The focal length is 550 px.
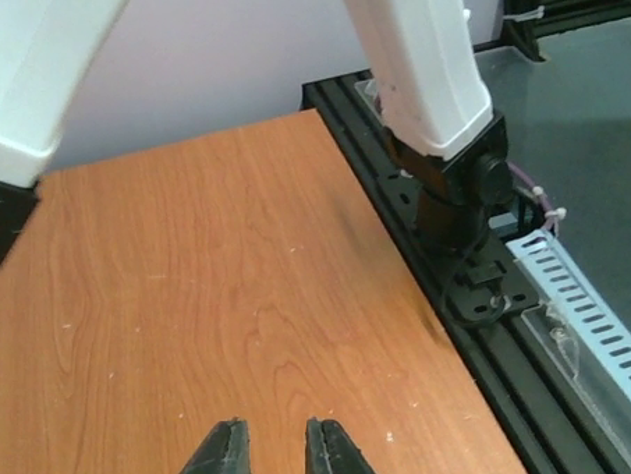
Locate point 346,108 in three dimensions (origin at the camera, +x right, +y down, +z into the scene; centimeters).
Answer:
(3.7, -16.0, 69.0)

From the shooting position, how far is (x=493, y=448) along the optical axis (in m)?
0.392

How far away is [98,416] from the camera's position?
16.39 inches

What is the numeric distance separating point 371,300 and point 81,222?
323mm

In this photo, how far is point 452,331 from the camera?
1.512 feet

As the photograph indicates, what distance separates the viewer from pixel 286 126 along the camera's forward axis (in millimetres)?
677

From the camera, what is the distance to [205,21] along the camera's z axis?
0.626 metres

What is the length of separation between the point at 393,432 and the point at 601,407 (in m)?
0.151

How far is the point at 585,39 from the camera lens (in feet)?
2.530

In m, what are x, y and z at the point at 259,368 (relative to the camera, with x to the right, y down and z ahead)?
(-0.046, 0.108, 0.443)

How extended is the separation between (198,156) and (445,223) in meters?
0.311

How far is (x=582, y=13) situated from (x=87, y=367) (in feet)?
2.661

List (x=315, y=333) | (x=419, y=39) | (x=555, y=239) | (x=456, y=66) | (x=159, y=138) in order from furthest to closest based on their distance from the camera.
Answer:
(x=159, y=138) → (x=555, y=239) → (x=315, y=333) → (x=456, y=66) → (x=419, y=39)

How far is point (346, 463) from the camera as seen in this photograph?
7.4 cm

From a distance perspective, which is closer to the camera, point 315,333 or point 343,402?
point 343,402

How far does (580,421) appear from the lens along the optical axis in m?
0.402

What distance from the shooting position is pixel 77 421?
1.358 feet

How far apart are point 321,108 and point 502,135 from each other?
0.331 metres

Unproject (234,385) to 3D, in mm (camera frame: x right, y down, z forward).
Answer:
(-65, 120, 433)

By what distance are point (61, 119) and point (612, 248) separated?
480 mm

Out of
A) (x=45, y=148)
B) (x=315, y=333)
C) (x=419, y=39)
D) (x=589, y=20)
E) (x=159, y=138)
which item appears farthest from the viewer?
(x=589, y=20)

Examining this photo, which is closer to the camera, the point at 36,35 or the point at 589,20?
the point at 36,35

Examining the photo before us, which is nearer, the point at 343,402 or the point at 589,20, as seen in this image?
the point at 343,402
